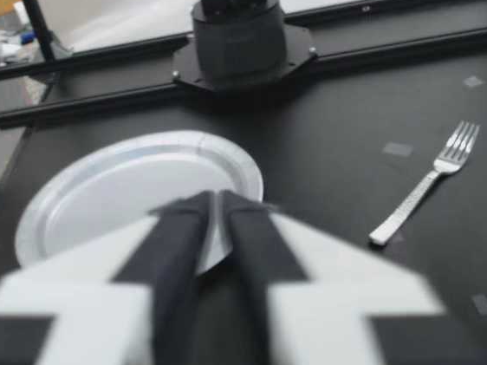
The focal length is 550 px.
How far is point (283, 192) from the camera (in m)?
0.599
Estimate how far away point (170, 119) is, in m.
0.788
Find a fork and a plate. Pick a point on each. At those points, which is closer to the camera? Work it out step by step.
Fork: at (450, 161), depth: about 58.3 cm
Plate: at (111, 187), depth: about 67.2 cm
Depths: 58.3 < 67.2
Closer: fork
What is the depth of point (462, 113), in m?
0.657
